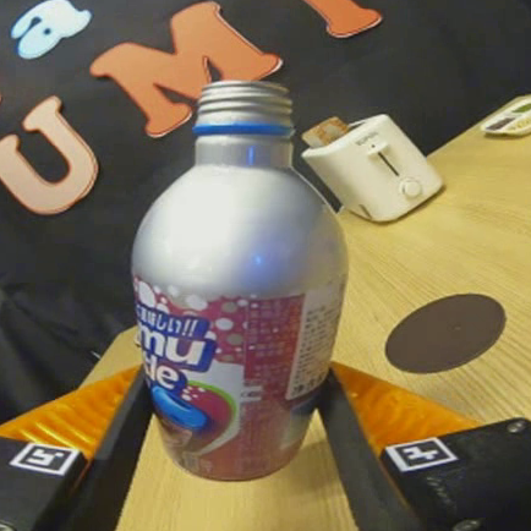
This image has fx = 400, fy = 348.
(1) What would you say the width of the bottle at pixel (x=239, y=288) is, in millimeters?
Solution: Roughly 58 millimeters
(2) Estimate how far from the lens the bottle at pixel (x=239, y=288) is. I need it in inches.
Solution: Roughly 3.7 inches
